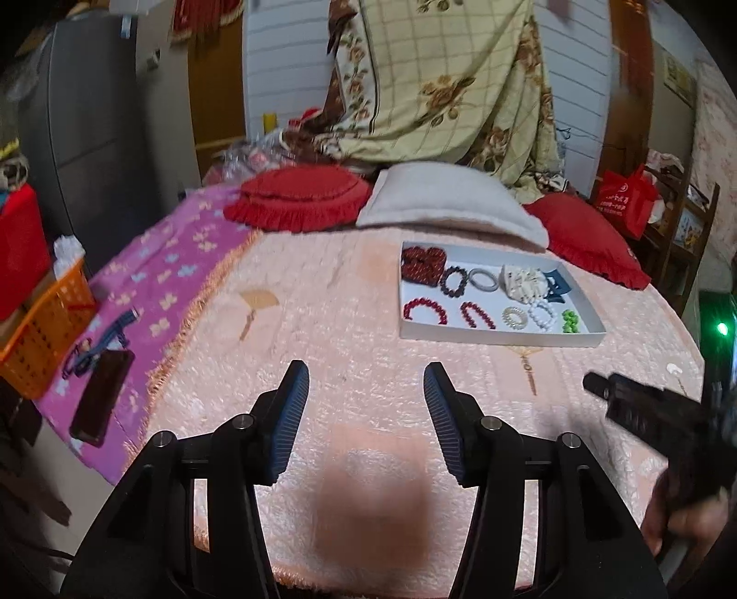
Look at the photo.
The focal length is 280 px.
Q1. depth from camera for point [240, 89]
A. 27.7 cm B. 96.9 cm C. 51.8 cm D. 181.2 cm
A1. B. 96.9 cm

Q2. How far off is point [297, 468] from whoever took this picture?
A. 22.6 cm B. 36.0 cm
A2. A. 22.6 cm

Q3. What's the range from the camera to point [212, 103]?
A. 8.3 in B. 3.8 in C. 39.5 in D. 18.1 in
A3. C. 39.5 in

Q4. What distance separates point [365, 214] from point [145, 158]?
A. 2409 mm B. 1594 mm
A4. B. 1594 mm

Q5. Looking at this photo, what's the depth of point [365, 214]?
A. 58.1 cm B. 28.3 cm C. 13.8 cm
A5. A. 58.1 cm

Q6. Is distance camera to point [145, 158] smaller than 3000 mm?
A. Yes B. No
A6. A. Yes

